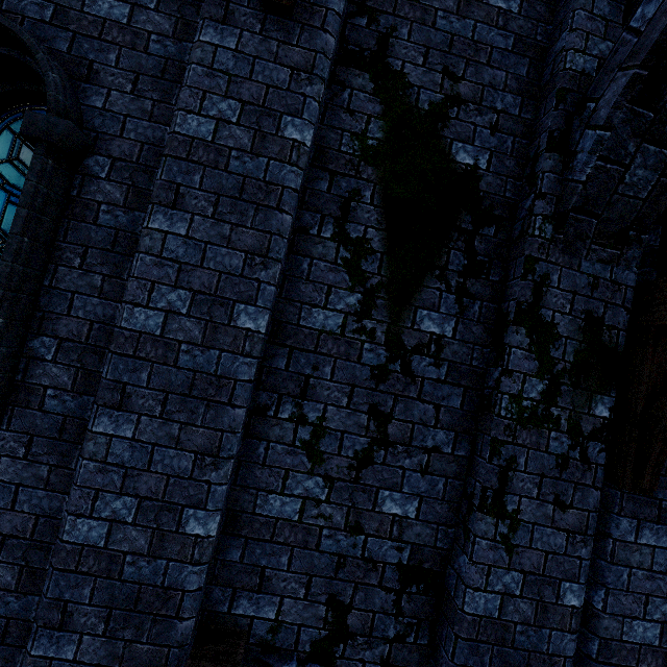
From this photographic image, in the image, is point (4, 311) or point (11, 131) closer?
point (4, 311)

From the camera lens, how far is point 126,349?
7.75ft

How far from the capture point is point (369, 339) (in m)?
2.82

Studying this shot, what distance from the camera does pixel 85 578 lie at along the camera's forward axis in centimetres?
226

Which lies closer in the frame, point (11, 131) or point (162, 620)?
point (162, 620)

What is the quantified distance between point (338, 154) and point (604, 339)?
106 inches

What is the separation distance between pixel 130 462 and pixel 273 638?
180 cm

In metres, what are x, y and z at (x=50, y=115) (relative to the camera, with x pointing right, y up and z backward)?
(-2.04, 1.58, -2.41)

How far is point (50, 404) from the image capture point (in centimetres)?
256

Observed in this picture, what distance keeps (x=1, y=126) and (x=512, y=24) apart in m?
4.80

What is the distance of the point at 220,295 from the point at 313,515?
1893 mm

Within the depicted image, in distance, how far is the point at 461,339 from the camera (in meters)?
2.89

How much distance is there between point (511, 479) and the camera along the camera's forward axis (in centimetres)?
257

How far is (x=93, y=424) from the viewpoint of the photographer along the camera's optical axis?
7.60ft

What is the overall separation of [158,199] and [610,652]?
4851 mm

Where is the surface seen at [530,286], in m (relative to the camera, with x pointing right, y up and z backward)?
(1.58, 0.38, -2.67)

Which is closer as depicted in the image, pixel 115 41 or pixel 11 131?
pixel 115 41

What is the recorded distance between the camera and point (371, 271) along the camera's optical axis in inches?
112

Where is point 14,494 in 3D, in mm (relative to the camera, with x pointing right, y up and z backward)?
(-2400, -1210, -2506)

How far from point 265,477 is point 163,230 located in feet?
6.71

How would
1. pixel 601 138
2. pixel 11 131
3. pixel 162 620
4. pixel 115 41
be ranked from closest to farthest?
1. pixel 162 620
2. pixel 601 138
3. pixel 115 41
4. pixel 11 131

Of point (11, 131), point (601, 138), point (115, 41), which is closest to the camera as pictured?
point (601, 138)

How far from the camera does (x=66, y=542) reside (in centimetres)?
226
